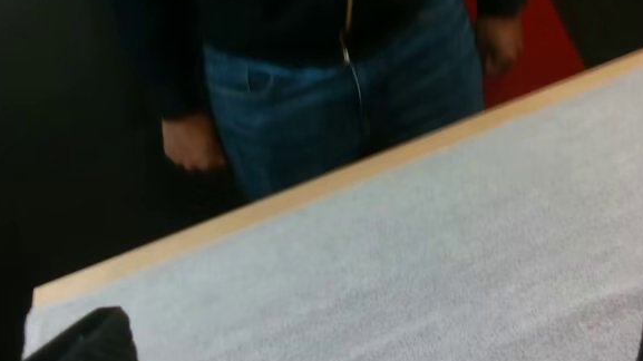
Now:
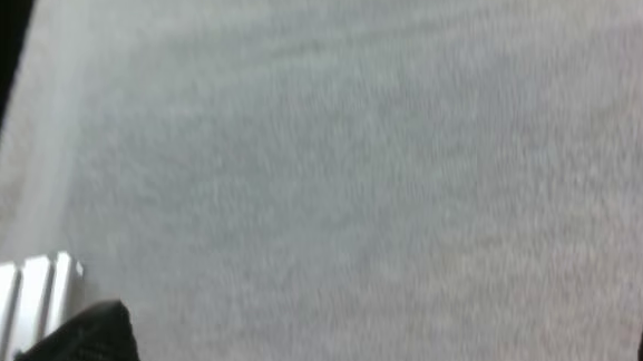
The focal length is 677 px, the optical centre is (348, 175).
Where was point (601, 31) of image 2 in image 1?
[497, 347]
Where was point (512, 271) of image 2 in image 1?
out of view
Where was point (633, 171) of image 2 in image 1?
out of view
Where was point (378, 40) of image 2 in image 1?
out of view
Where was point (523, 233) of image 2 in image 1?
out of view
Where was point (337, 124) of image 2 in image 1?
out of view
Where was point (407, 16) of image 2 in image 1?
[344, 354]
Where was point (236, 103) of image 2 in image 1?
out of view
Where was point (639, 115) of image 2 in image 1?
out of view
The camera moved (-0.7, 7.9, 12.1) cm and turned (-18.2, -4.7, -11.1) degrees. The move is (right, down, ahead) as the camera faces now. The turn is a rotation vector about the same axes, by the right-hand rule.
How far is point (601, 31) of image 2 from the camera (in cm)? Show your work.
In image 1: (497, 347)
Lens distortion: small
Without the rotation = (497, 347) rotated by (18.2, 4.7, 11.1) degrees = (535, 161)
Disparity in y = 161 - 31 = 130 px
Pixels from centre = 161 - 175 = -14 px
Depth = (focal length * move down - pixels from centre * move ahead) / disparity = (677 * 7.9 - (-14) * 12.1) / 130 = (5348.3 - (-169.4)) / 130 = 5517.7 / 130 = 42.4 cm
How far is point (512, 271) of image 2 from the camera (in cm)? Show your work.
In image 1: out of view, so can't triangulate
Depth by eye ≈ 34.0 cm
